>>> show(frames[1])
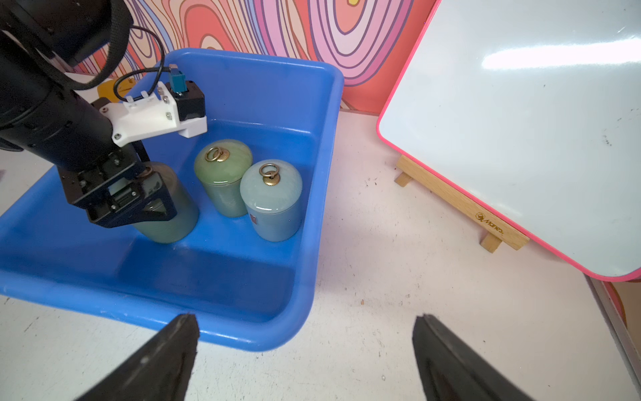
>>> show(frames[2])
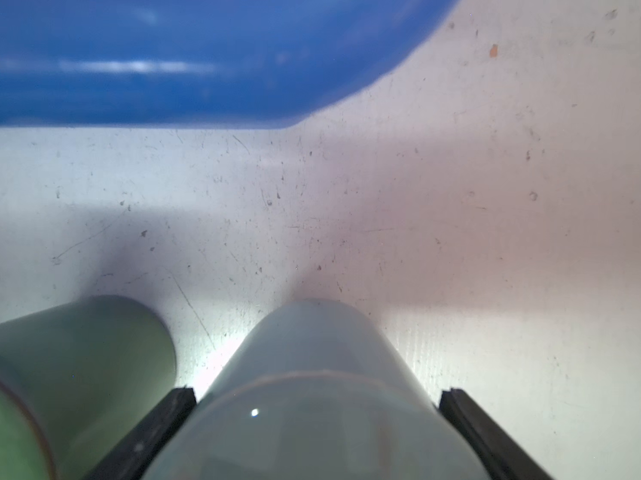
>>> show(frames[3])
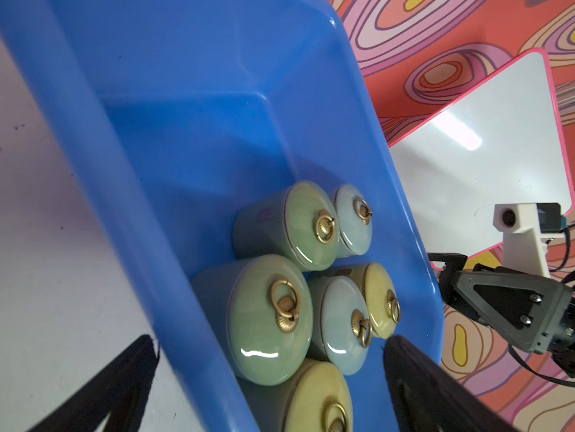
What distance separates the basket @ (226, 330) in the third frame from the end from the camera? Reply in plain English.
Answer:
The camera sees the basket @ (226, 330) in the third frame from the end at a depth of 17.3 centimeters.
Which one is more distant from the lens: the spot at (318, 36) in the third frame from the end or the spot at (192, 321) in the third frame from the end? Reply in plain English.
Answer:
Depth comparison of the spot at (318, 36) in the third frame from the end and the spot at (192, 321) in the third frame from the end: the farther is the spot at (318, 36) in the third frame from the end.
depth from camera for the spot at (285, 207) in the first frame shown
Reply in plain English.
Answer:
Judging by eye, the spot at (285, 207) in the first frame shown is 27.6 centimeters from the camera.
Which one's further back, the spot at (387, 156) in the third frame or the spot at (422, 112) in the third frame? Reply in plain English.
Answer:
Measured from the camera, the farther of the spot at (387, 156) in the third frame and the spot at (422, 112) in the third frame is the spot at (422, 112) in the third frame.
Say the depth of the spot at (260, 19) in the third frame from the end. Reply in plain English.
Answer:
The camera sees the spot at (260, 19) in the third frame from the end at a depth of 45.0 centimeters.
